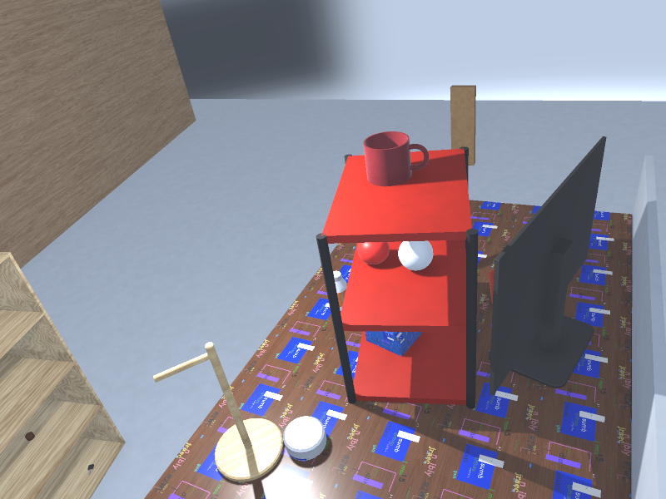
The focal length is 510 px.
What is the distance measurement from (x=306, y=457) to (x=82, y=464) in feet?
5.416

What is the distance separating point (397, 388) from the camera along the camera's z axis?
1.099m

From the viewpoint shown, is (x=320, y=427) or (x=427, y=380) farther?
(x=427, y=380)

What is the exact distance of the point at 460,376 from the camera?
43.39 inches

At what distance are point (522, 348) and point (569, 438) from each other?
0.603 ft

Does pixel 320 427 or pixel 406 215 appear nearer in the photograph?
pixel 406 215

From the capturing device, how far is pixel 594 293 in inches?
50.20

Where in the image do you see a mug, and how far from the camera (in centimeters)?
[391, 160], 95.7 centimeters

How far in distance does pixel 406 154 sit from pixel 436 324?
327mm

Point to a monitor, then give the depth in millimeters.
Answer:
(544,284), 1030 millimeters

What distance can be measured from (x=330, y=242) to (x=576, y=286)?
0.771 meters

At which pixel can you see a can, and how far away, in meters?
(305, 437), 1.008 meters

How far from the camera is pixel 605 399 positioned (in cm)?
102.1

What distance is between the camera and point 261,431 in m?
1.062

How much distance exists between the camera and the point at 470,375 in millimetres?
993

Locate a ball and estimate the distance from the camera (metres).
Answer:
(415, 254), 1.048 metres

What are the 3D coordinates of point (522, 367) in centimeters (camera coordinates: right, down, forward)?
(41.2, 25.6, 110.6)

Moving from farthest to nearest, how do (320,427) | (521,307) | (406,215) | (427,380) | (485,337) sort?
(485,337), (427,380), (320,427), (521,307), (406,215)

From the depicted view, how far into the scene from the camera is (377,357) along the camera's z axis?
1184mm

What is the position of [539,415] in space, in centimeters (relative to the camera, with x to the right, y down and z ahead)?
(41.1, 33.1, 101.3)

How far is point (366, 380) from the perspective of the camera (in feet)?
3.710
